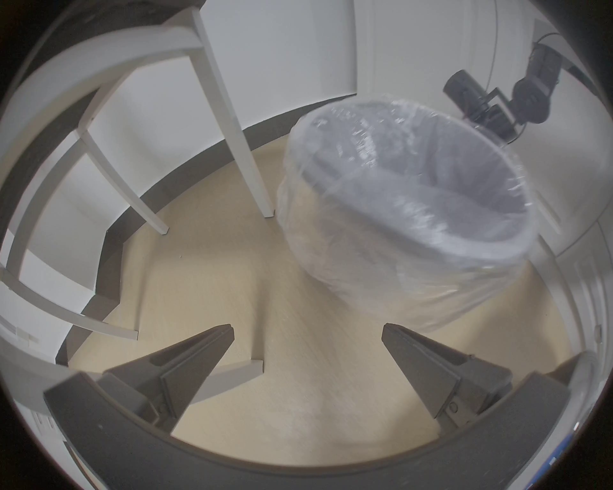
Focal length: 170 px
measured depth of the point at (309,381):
21.9 cm
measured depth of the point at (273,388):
21.8 cm
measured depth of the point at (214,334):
7.4 cm
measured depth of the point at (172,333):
27.7 cm
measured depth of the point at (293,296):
29.5 cm
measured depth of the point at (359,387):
20.3 cm
